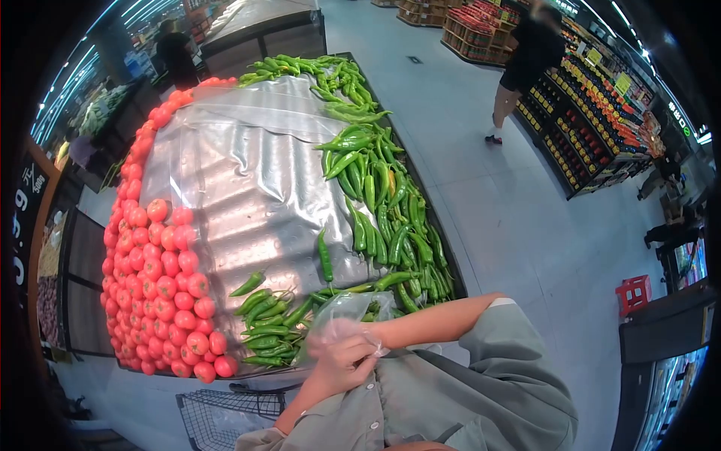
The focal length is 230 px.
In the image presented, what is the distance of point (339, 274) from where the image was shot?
23.96 inches

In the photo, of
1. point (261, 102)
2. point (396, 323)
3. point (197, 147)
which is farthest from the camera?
point (261, 102)

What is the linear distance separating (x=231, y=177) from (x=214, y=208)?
9.9 centimetres

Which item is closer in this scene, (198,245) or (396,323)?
(396,323)

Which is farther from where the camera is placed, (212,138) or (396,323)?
(212,138)

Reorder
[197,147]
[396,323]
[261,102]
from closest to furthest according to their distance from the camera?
[396,323] → [197,147] → [261,102]

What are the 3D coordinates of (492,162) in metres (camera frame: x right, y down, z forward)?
(1.232, -0.724, 2.004)

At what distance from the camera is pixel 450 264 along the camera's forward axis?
685 mm

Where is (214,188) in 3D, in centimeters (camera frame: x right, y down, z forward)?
(-43.7, -13.1, 54.1)

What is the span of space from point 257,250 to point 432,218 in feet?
1.784

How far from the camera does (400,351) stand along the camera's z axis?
0.432 metres

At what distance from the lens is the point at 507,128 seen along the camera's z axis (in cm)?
210.1

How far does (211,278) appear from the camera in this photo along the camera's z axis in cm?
55.8

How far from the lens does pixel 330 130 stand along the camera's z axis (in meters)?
0.774

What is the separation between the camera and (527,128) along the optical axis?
214.5cm

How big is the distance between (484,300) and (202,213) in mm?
717

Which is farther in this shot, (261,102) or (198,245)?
(261,102)

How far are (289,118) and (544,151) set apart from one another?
2818 mm

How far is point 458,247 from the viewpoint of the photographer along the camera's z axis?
1.733m

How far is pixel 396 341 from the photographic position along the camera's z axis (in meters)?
0.368

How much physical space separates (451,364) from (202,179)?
762 millimetres

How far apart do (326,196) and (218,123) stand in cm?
43.0

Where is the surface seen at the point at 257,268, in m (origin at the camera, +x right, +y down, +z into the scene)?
(-0.306, 0.090, 0.575)
